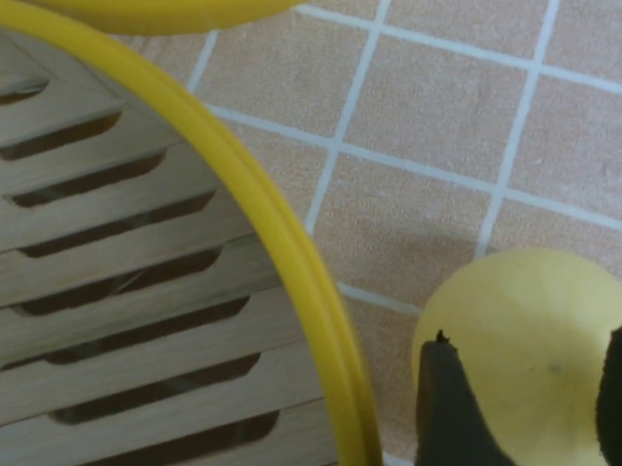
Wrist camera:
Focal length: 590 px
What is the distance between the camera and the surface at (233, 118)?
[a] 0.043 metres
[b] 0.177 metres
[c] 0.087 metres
b
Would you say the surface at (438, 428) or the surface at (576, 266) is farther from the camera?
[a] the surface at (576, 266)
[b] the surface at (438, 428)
a
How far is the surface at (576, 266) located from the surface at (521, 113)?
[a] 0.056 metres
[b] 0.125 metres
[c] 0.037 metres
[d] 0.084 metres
a
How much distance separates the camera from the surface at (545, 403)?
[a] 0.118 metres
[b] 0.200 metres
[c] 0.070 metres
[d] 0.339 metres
a
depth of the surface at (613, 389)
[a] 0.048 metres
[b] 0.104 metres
b
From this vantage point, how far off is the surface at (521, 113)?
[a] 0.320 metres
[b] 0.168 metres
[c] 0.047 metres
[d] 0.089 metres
b
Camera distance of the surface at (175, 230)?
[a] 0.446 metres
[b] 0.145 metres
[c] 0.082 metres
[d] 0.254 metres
b
